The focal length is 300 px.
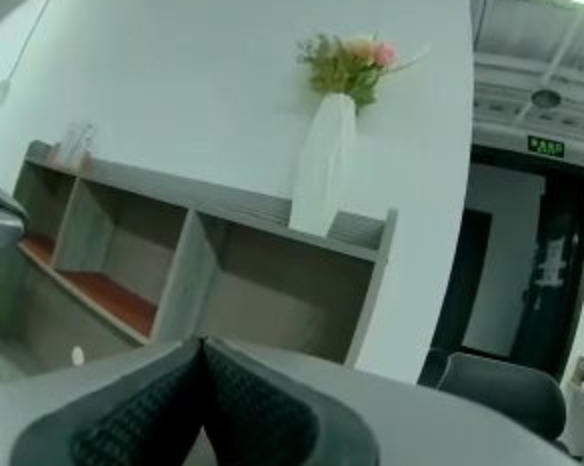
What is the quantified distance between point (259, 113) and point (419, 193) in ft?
1.07

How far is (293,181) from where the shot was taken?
52.8cm

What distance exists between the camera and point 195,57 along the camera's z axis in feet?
2.10

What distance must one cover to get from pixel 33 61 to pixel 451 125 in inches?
67.78

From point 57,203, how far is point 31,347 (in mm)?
455

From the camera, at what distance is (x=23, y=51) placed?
105.1 cm

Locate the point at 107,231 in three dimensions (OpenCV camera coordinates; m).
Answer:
(-0.427, 0.004, 0.617)

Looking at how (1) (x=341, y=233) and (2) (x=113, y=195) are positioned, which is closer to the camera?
(1) (x=341, y=233)

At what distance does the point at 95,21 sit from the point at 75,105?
413mm

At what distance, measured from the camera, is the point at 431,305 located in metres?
0.45

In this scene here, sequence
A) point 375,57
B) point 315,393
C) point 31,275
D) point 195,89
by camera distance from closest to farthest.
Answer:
1. point 315,393
2. point 375,57
3. point 195,89
4. point 31,275

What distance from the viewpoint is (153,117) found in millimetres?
651

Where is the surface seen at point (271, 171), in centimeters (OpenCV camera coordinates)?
(-3.6, -11.2, 54.4)

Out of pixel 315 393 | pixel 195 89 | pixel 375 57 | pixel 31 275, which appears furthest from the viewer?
pixel 31 275

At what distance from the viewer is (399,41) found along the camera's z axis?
1.663 feet

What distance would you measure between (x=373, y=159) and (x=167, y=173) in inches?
16.64

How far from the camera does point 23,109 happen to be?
0.91 metres

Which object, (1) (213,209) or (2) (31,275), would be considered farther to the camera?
(2) (31,275)

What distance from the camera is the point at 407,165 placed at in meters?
0.49

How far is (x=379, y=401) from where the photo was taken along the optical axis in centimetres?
7.9

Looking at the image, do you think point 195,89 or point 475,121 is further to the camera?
point 475,121

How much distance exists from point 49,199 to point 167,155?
45.1cm

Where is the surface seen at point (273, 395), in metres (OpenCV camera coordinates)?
(-0.004, 0.046, 0.082)
